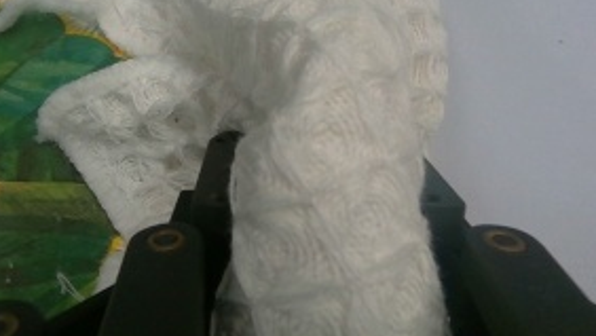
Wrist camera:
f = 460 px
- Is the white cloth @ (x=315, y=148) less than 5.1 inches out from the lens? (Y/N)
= Y
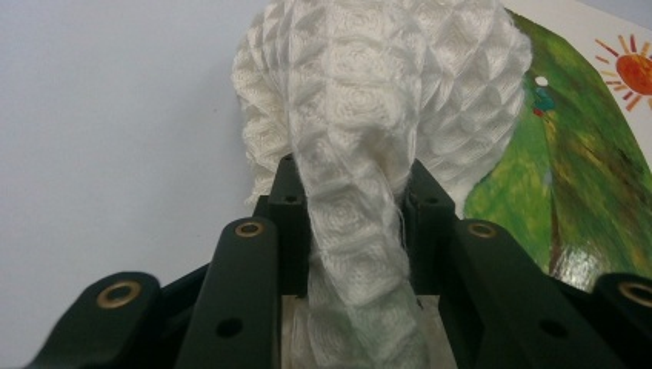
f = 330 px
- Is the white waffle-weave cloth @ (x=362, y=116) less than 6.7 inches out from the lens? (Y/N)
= Y
